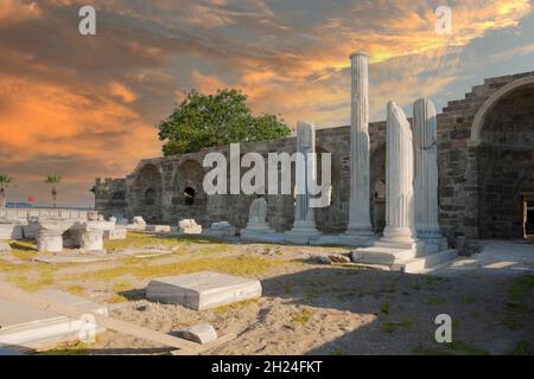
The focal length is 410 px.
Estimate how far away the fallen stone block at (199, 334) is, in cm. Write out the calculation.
Endpoints: (182, 337), (213, 326)
Physical size ≈ 28.0 cm
Apparent size = √((213 − 182)² + (337 − 326)²) = 33 px
Depth = focal length × physical size / apparent size = 410 × 28.0 / 33 = 347.9 cm
